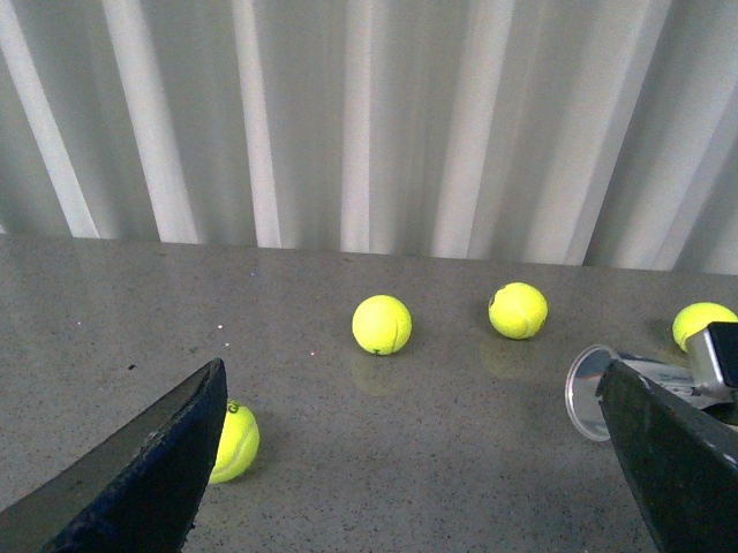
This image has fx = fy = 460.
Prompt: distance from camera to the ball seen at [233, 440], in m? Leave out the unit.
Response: 0.364

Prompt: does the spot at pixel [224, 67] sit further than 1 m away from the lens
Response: Nope.

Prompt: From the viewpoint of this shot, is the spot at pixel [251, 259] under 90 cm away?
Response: Yep.

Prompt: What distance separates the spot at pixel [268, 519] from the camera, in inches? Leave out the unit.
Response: 14.1

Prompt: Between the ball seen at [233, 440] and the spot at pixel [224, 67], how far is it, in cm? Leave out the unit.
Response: 49.1

